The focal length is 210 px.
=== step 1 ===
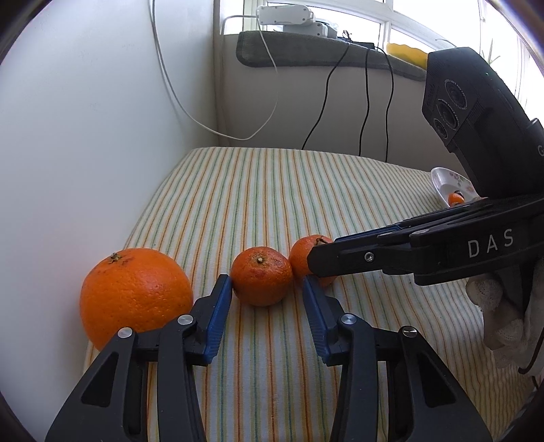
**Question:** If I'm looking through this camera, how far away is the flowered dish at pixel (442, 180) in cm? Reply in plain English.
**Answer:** I'd estimate 22.1 centimeters.

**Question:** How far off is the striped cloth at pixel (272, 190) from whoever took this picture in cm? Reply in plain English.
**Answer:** Depth: 21.5 centimeters.

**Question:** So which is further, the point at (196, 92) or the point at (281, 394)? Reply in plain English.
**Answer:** Looks like the point at (196, 92).

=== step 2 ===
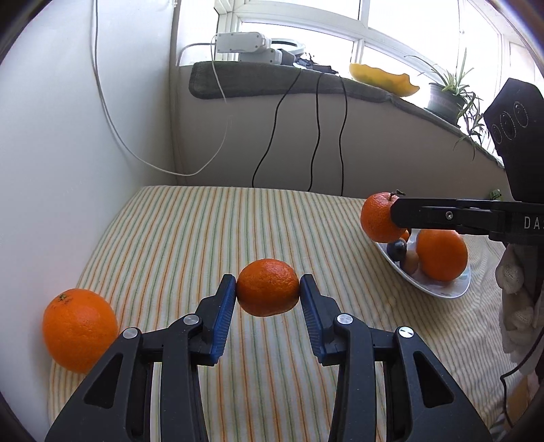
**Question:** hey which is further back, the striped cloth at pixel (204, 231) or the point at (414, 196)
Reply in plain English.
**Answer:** The point at (414, 196) is further.

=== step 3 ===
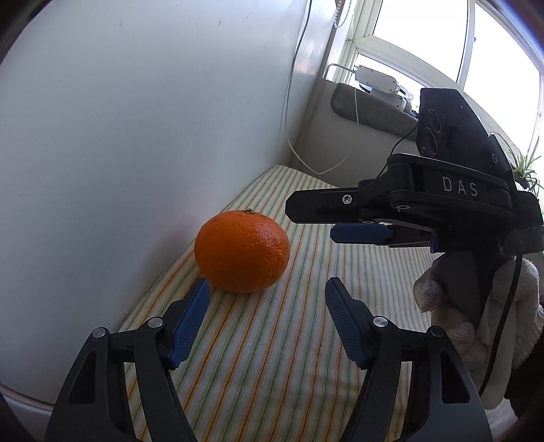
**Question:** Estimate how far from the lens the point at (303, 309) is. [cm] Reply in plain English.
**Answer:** It's 15.8 centimeters away.

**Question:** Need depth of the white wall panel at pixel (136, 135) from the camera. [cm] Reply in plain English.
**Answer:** I'd say 7.9 centimeters.

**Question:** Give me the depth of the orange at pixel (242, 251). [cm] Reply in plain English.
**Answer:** Estimated at 13.1 centimeters.

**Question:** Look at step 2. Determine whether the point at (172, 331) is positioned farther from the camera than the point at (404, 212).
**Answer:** No.

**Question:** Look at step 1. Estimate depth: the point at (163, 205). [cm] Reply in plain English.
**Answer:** Roughly 19.4 centimeters.

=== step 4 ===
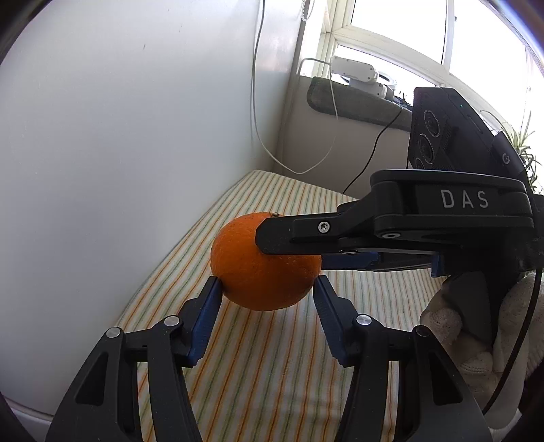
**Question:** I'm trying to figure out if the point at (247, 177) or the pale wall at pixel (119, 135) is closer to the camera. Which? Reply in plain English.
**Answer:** The pale wall at pixel (119, 135) is closer to the camera.

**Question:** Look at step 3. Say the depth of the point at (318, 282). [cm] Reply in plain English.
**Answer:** I'd estimate 18.8 centimeters.

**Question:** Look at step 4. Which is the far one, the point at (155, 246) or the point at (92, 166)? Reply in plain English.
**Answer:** the point at (155, 246)

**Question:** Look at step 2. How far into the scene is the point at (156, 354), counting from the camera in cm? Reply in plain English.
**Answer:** Close to 6.0 centimeters.

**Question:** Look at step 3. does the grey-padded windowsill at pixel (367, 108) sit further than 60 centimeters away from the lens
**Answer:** No.

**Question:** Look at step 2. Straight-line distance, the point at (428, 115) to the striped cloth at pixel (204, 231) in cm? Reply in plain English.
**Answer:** Roughly 58.0 centimeters in a straight line.

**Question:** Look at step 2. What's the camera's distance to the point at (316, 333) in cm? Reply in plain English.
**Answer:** The camera is 7.4 centimeters from the point at (316, 333).

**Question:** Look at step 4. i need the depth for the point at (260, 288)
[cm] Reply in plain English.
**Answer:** I'd estimate 10.6 centimeters.

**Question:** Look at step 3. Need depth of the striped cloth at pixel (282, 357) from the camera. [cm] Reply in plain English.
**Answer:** Roughly 12.3 centimeters from the viewpoint.

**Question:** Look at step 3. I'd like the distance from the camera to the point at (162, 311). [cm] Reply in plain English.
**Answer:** Its depth is about 12.9 centimeters.

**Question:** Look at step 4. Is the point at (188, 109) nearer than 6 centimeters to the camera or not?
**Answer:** No.

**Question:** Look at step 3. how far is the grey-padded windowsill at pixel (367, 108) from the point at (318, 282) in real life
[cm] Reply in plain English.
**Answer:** Best guess: 42.1 centimeters.

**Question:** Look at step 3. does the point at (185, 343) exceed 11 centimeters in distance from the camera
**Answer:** No.

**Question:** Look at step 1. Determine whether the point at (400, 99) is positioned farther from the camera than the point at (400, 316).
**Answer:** Yes.

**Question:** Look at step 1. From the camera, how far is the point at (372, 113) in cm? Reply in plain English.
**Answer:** I'd estimate 35.4 centimeters.

